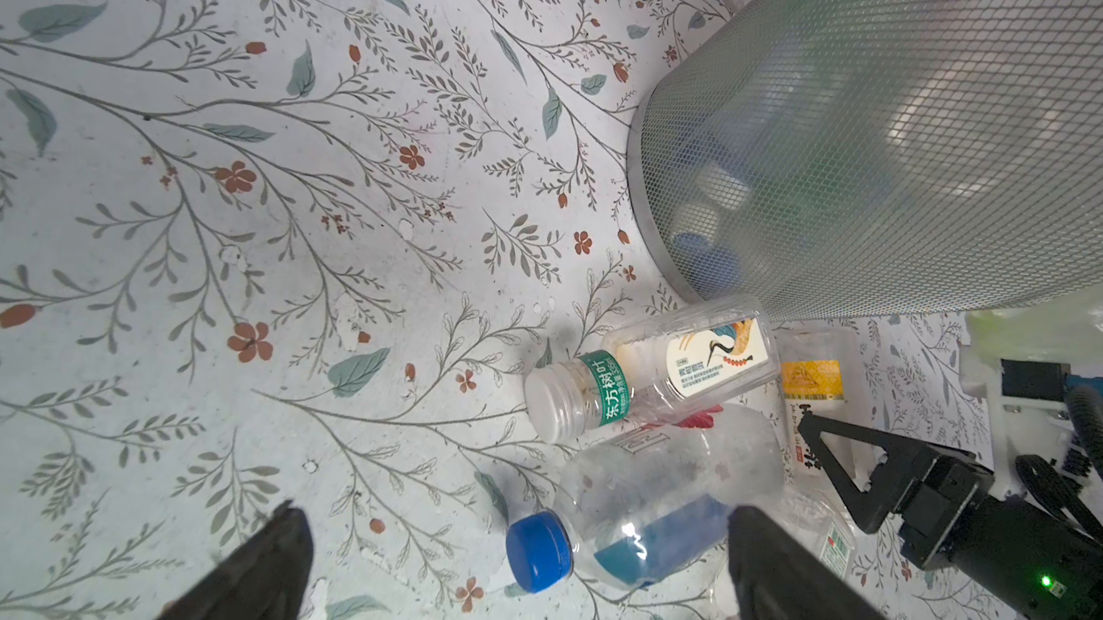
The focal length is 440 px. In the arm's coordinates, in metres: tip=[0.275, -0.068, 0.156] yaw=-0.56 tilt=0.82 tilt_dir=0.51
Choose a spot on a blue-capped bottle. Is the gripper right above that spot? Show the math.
Blue-capped bottle: at (648, 505)
Where the gripper would land: (382, 454)
Gap right in the image ≈ 0.120 m
Gap up in the image ≈ -0.024 m
Image right, in the arm's axes = (cos(yaw), sin(yaw)) = (cos(-0.56), sin(-0.56)) = (0.847, -0.531)
Image up, in the arm's axes = (-sin(yaw), cos(yaw)) = (0.531, 0.847)
Move = gap right × image right + gap up × image up = 0.120 × (0.847, -0.531) + (-0.024) × (0.531, 0.847) = (0.089, -0.084) m
New position = tip + move = (0.275, -0.068) + (0.089, -0.084) = (0.364, -0.152) m
Distance to move = √(0.089² + (-0.084)²) = 0.122 m
Lined up (within 0.02 m)? 0.122 ≥ 0.02, so no
